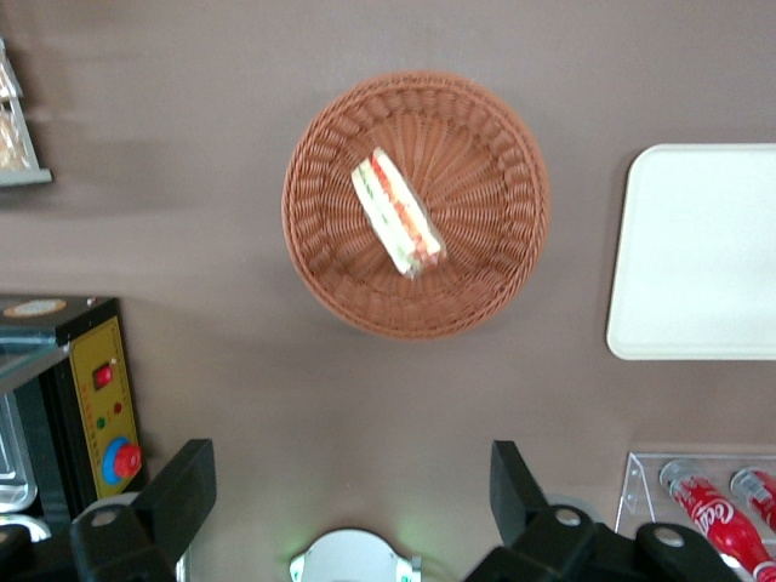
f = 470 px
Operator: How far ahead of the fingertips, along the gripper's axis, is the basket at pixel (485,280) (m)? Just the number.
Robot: 0.407
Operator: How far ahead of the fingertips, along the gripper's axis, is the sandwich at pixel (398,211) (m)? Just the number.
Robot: 0.333
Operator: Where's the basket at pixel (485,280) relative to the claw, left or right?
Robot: right
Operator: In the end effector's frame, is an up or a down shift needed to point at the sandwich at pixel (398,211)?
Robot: up
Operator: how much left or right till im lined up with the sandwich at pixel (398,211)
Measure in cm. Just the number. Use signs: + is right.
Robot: +2.1
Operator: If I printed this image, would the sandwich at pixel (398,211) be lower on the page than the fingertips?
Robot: no
